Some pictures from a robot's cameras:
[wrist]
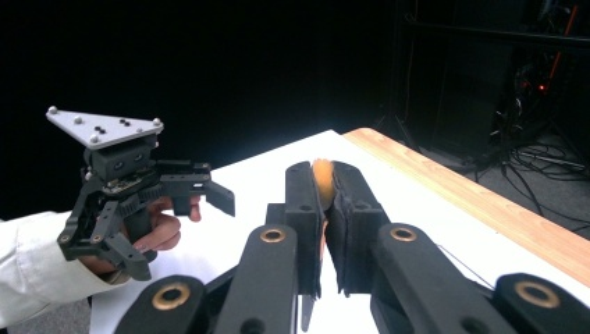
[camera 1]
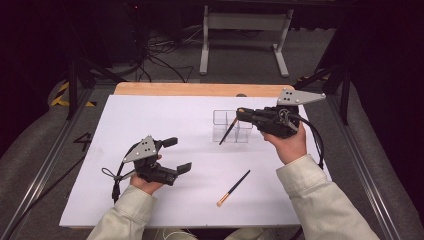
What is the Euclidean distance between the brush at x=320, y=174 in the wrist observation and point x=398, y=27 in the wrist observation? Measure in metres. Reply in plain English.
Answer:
Somewhere around 1.45 metres.
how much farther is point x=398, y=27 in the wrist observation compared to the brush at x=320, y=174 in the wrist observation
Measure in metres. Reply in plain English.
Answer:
1.23 metres, approximately.
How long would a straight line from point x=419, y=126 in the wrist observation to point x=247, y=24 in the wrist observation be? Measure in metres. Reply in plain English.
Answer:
~1.03 metres
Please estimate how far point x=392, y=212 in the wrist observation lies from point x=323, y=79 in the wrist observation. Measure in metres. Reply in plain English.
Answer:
Close to 1.04 metres.
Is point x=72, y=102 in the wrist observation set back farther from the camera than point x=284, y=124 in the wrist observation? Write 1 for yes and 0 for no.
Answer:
0
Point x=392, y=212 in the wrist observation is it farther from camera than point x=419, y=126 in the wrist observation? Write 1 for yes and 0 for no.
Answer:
0
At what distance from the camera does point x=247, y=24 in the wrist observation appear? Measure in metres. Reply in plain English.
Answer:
Roughly 1.12 metres.
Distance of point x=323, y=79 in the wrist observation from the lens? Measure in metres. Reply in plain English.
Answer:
It's 1.38 metres away.
